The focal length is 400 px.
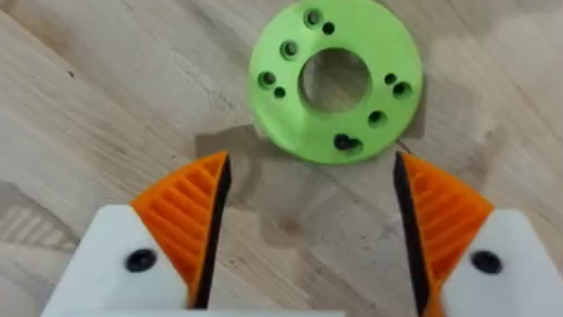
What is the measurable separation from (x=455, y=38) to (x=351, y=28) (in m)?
0.06

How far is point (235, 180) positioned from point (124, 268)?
110 mm

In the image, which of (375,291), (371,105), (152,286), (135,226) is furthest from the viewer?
(375,291)

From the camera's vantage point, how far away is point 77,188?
0.26m

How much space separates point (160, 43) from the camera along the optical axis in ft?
0.75

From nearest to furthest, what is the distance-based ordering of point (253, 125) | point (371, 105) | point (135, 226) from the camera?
point (135, 226), point (371, 105), point (253, 125)

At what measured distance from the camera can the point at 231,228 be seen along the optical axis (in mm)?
258

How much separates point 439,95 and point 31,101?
0.23 m

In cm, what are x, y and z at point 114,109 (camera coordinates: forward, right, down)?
(24.1, -9.6, -2.8)

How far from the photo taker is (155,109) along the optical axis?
239mm

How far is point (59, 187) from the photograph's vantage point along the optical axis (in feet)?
0.85

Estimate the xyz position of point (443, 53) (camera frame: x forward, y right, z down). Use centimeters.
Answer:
(21.8, 9.0, -5.8)

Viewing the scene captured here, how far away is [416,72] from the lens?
0.668 feet

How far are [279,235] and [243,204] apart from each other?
0.101ft

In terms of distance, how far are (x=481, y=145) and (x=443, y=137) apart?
0.93 inches

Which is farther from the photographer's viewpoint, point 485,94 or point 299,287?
point 299,287

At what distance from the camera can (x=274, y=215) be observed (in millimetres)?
254

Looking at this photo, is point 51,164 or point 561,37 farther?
point 51,164

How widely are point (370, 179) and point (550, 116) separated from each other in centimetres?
11.0

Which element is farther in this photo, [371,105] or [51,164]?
[51,164]

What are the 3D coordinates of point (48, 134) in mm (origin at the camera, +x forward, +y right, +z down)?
(248, -137, -14)

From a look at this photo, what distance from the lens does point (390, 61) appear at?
7.97 inches

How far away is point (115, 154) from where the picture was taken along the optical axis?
24.9cm
